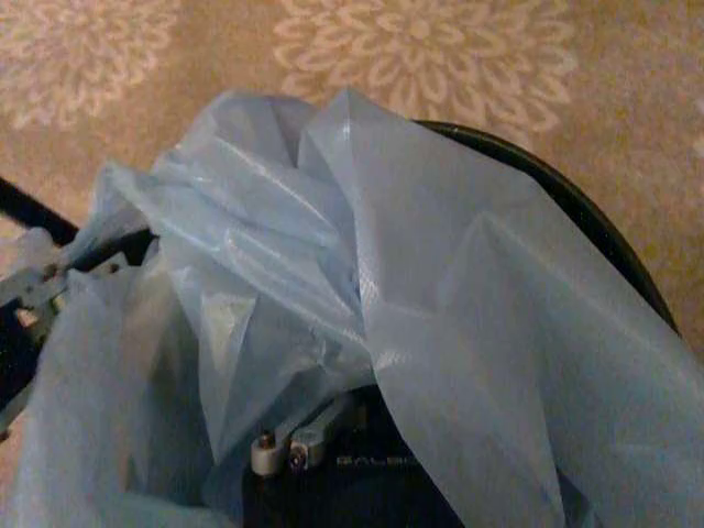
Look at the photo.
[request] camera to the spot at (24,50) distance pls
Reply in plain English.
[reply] Its depth is about 22.5 inches.
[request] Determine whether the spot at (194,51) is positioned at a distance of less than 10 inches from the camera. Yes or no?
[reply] No
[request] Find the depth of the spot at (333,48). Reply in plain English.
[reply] Close to 21.5 inches.
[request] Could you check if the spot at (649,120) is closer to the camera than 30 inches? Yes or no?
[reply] Yes
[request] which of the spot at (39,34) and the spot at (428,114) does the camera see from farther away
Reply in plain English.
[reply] The spot at (39,34) sits farther back.
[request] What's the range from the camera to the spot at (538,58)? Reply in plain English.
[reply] 20.3 inches, roughly.
